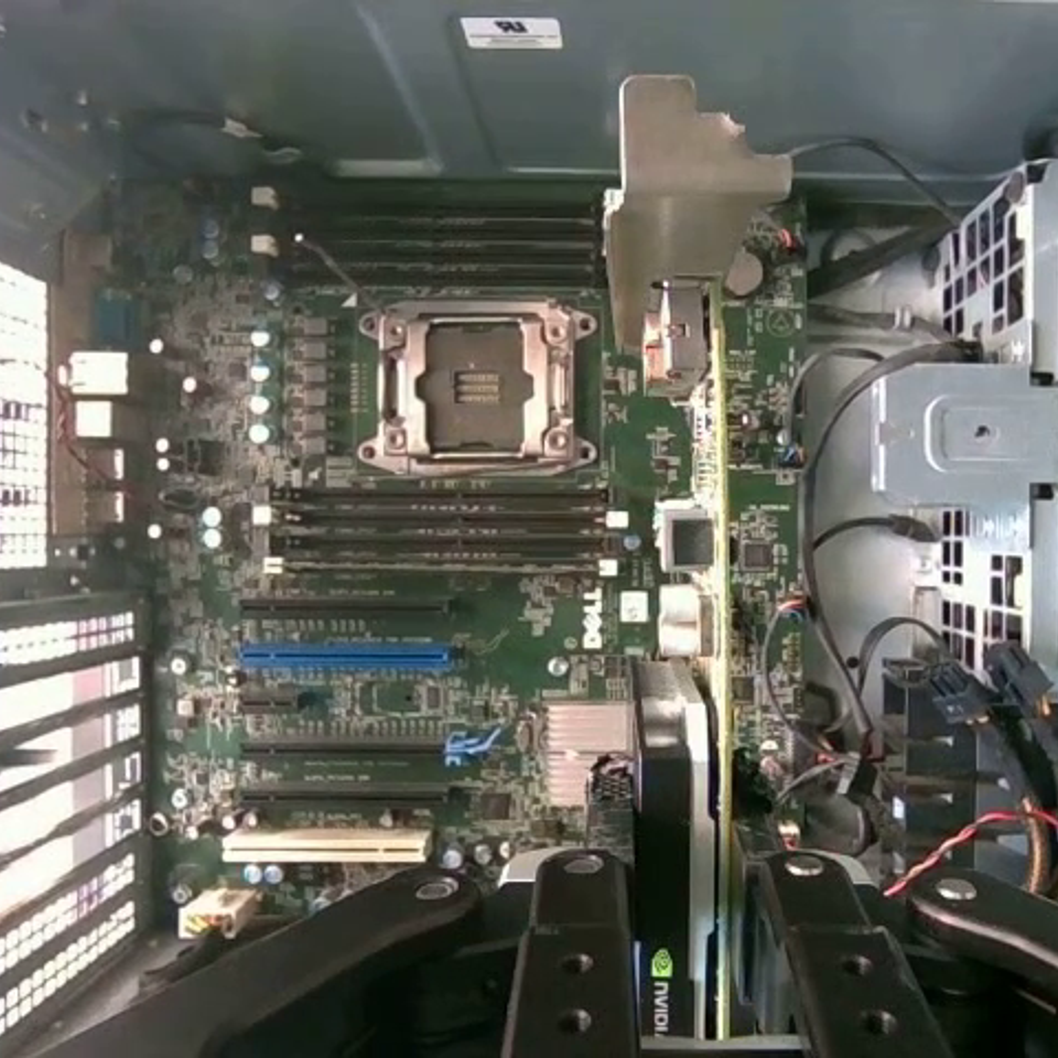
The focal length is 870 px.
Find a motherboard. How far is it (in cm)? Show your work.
Location: (444, 662)
Opposite edges: (146, 557), (796, 557)
Size in the image = 796 - 146 = 650 px
Real size ≈ 28.3 cm
Depth = focal length · real size / size in the image = 870 · 28.3 / 650 = 37.9 cm
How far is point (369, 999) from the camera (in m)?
0.088
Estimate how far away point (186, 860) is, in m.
0.377
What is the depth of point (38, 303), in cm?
33.3
